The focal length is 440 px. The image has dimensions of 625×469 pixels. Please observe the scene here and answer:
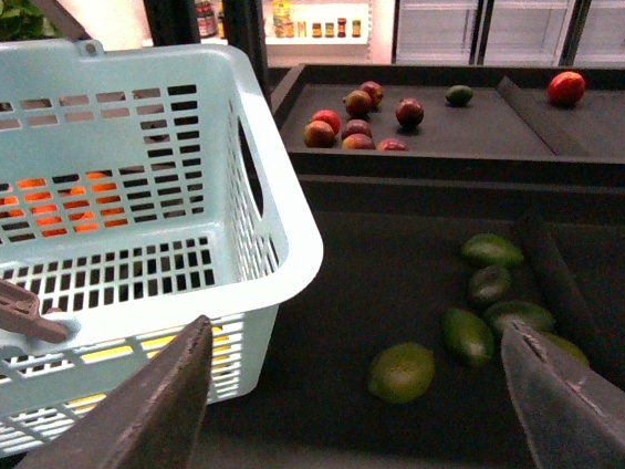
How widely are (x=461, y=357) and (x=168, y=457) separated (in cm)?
53.4

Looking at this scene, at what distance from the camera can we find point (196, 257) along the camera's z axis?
1.524ft

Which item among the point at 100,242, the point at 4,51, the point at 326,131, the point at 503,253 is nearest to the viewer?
the point at 4,51

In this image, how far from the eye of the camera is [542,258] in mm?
703

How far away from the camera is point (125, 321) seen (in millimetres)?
190

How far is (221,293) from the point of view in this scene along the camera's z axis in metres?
0.205

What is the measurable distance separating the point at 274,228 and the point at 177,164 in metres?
0.221

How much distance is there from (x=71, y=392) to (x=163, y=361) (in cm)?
20.8

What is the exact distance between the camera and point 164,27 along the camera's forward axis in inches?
32.05

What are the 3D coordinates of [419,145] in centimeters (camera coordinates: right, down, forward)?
(25.9, -21.5, 106.0)

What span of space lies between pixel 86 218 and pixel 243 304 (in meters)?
0.327

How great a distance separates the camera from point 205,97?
0.401m

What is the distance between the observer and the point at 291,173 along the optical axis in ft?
0.890

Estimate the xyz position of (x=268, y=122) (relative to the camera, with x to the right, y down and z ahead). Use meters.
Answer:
(-0.031, -0.079, 0.311)

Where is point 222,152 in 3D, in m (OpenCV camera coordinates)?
(-0.088, -0.081, 0.435)

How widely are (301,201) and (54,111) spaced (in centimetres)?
26.4

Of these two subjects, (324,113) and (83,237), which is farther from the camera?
(324,113)

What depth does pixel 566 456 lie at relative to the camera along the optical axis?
3.04 inches

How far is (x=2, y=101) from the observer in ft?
1.197

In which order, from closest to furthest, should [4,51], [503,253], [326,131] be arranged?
[4,51]
[503,253]
[326,131]

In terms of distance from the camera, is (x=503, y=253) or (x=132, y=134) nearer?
(x=132, y=134)

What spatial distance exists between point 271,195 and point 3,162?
29.0 centimetres

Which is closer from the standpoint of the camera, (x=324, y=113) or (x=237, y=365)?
(x=237, y=365)
